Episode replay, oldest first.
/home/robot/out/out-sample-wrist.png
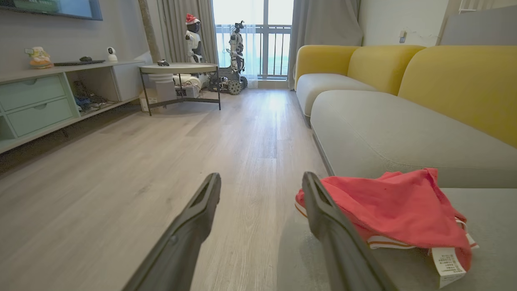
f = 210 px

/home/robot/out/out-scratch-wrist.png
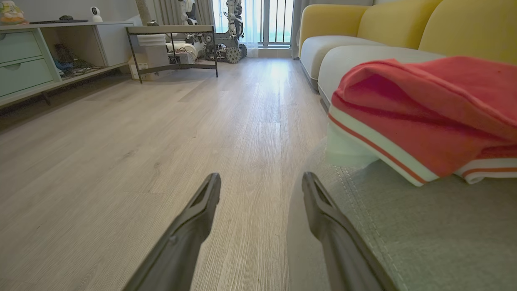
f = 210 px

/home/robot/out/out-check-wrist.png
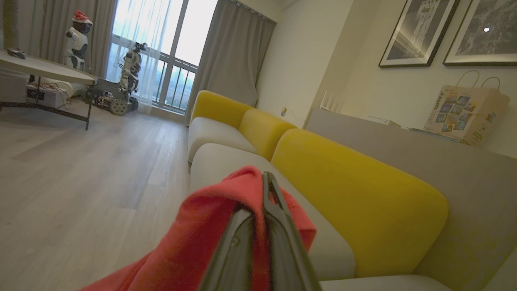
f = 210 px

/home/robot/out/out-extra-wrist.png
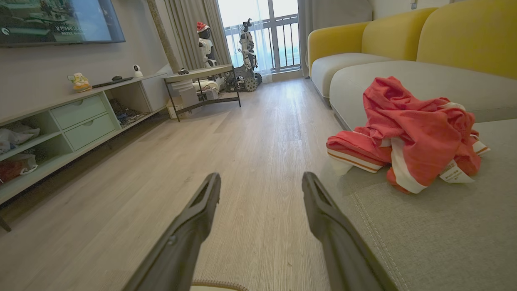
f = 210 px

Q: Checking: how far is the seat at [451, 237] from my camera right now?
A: 0.227m.
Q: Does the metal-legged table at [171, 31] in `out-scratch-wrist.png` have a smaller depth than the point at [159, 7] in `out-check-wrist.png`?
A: Yes.
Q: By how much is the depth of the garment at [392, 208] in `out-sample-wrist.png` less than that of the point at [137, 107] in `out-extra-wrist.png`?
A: 1.821m.
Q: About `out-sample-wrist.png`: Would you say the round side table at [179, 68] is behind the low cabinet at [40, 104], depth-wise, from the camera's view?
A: Yes.
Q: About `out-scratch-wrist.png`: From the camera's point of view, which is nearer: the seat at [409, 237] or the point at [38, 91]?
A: The seat at [409, 237].
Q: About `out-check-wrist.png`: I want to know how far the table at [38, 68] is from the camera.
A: 1.407m.
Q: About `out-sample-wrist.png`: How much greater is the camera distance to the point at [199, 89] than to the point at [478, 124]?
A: 2.074m.
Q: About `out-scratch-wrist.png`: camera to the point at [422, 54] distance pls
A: 0.865m.
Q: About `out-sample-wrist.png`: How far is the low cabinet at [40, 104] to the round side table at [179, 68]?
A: 1.025m.
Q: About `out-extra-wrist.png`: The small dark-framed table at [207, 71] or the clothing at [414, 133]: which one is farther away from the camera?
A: The small dark-framed table.
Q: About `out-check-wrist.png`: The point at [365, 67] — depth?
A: 1.829m.
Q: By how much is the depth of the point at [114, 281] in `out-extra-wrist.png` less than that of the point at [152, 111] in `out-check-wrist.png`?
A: 2.542m.
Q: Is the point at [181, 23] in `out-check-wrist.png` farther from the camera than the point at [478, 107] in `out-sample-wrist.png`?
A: Yes.
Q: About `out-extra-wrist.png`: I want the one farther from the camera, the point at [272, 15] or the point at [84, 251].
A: The point at [272, 15].
